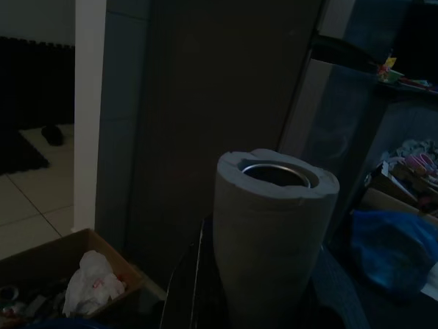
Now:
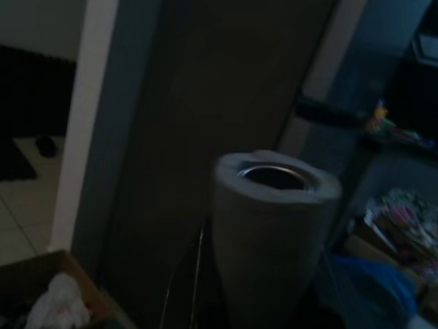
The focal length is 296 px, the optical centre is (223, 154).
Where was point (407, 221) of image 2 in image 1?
[425, 168]
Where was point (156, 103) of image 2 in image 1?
[162, 69]
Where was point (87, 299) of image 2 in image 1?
[119, 272]
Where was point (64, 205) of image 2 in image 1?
[82, 185]
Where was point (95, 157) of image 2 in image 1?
[106, 133]
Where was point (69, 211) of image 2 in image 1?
[88, 190]
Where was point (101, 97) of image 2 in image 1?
[105, 69]
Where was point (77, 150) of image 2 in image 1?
[88, 128]
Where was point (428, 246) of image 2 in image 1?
out of view
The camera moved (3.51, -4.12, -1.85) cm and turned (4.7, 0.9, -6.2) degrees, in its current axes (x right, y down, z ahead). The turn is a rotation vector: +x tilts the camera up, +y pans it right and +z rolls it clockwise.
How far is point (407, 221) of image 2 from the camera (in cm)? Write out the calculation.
In image 1: (425, 168)
Lens distortion: small
With the camera's turn undone = (425, 168) rotated by (-4.7, -0.9, 6.2) degrees = (416, 214)
Disparity in x = 416 - 407 = 9 px, too small to triangulate
Depth ≈ 148.2 cm
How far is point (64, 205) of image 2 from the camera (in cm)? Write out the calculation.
In image 1: (82, 185)
Lens distortion: small
With the camera's turn undone = (82, 185) rotated by (-4.7, -0.9, 6.2) degrees = (71, 194)
Disparity in y = 194 - 205 = -11 px
Pixels from centre = 194 - 154 = 40 px
Depth = (focal length · move down - pixels from centre · move ahead) / disparity = (296 · (-4.12) - 40 · (-1.85)) / (-11) = (-1219.52 - (-74)) / (-11) = -1145.52 / (-11) = 104.1 cm
